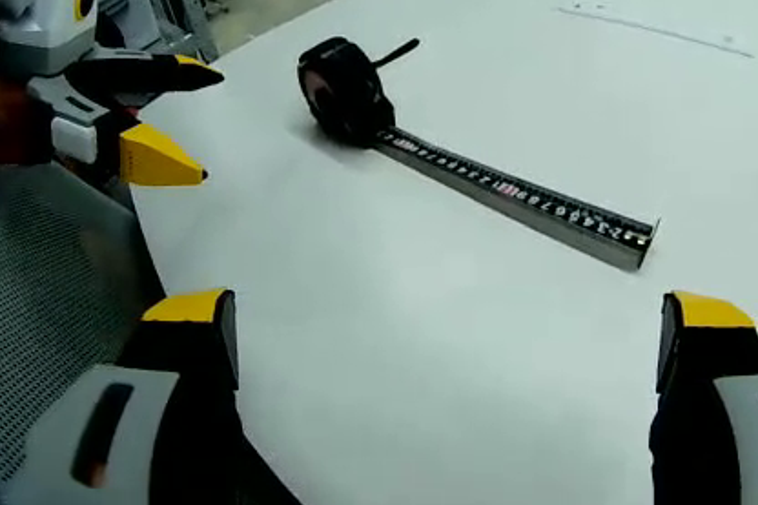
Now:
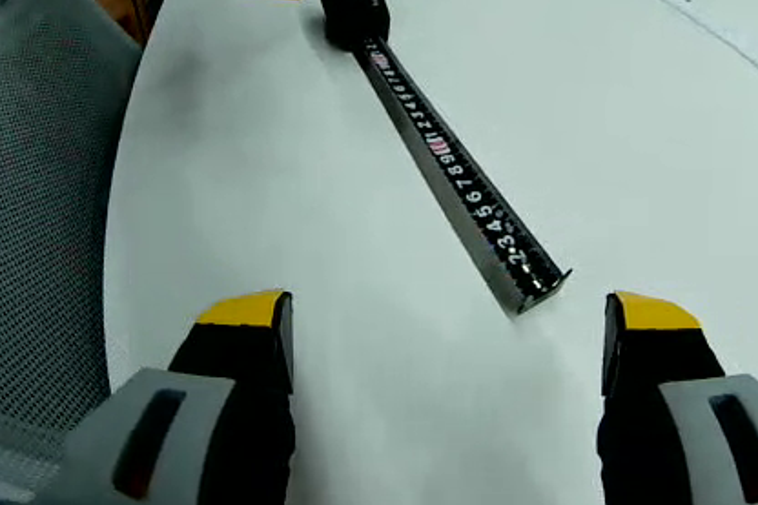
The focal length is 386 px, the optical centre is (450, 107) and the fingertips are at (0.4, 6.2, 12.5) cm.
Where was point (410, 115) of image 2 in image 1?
[467, 178]
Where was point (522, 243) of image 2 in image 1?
[613, 223]
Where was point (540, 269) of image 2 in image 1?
[636, 232]
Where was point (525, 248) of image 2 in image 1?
[618, 225]
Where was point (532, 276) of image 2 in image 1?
[635, 238]
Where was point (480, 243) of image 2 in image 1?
[585, 240]
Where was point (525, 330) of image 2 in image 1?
[649, 276]
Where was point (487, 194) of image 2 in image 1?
[568, 204]
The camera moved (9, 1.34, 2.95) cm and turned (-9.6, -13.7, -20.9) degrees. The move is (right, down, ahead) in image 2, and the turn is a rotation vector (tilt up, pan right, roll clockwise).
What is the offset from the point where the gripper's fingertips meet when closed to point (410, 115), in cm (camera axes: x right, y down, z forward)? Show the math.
Same point in image 1: (467, 178)
Lens distortion: small
With the camera's turn undone = (467, 178) rotated by (9.6, 13.7, 20.9) degrees = (544, 133)
Disparity in x = 544 - 410 = 134 px
Pixels from centre = 544 - 450 = 94 px
Depth = (focal length · move right - pixels from centre · move ahead) / disparity = (386 · 9 - 94 · 2.95) / 134 = (3474 - 277.3) / 134 = 3196.7 / 134 = 23.9 cm
Right of the camera = (x - centre x) · depth / focal length = (410 - 450) · 23.9 / 386 = -2.5 cm
Down from the camera = (y - centre y) · depth / focal length = (115 - 107) · 23.9 / 386 = 0.5 cm
From the fingertips = (right, down, depth) - fingertips = (-2.5, 0.5, 23.9) - (0.4, 6.2, 12.5) = (-2.9, -5.7, 11.4) cm
Between the fingers? no
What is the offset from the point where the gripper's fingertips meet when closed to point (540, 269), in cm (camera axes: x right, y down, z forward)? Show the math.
Same point in image 1: (636, 232)
Lens distortion: too large to triangulate
Depth ≈ 15.9 cm
Right of the camera ≈ 4.0 cm
Down from the camera ≈ 7.3 cm
From the fingertips = (right, down, depth) - fingertips = (4.0, 7.3, 15.9) - (0.4, 6.2, 12.5) = (3.6, 1.1, 3.4) cm
Between the fingers? no
